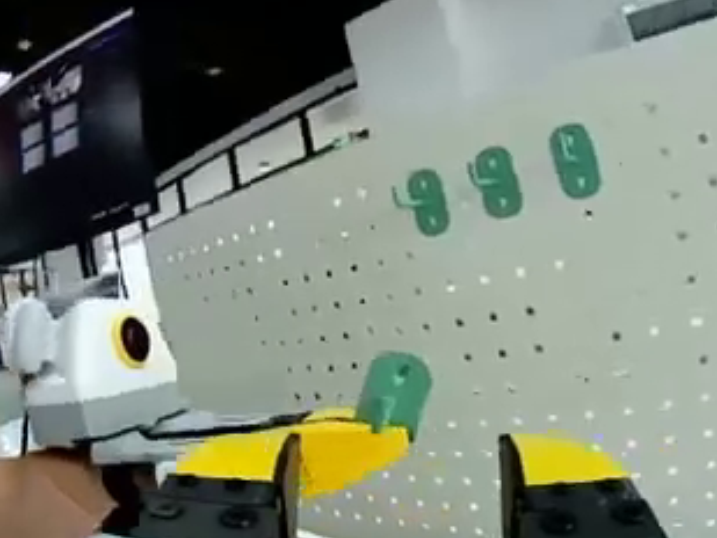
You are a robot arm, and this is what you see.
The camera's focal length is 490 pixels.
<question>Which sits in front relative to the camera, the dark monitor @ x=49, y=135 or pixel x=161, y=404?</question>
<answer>pixel x=161, y=404</answer>
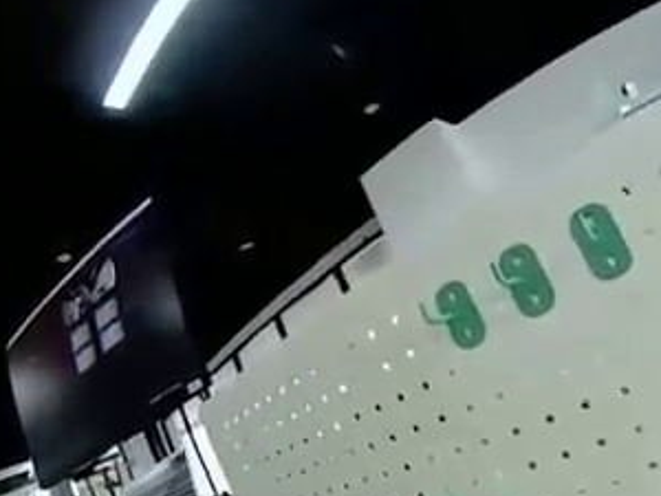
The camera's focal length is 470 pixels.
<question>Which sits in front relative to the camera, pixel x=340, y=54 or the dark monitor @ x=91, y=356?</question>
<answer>the dark monitor @ x=91, y=356</answer>
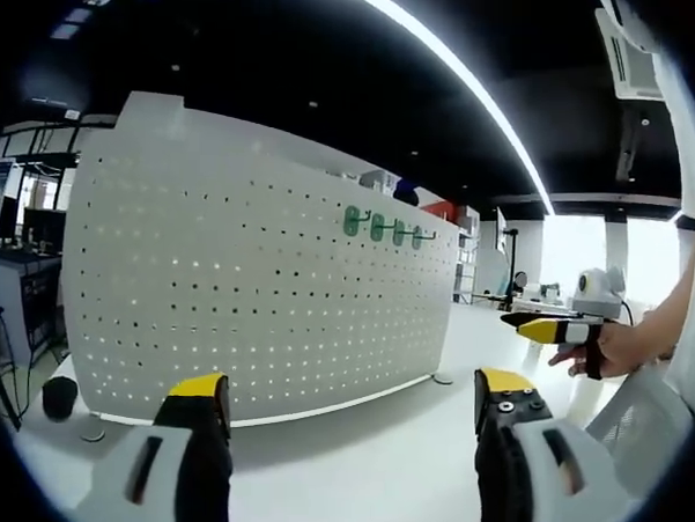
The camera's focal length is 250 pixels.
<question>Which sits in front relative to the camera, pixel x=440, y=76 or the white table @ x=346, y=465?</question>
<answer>the white table @ x=346, y=465</answer>
